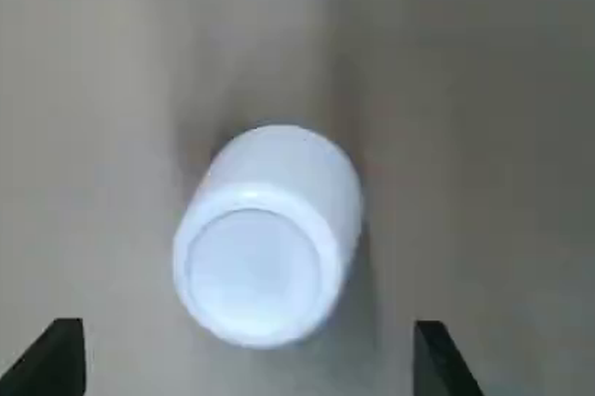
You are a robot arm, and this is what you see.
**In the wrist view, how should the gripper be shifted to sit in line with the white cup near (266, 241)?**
0.3cm right / 1.8cm up

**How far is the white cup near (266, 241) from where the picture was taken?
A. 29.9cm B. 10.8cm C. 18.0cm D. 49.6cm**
C

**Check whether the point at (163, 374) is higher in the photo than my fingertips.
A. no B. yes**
A

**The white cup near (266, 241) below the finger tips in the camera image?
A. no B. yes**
A

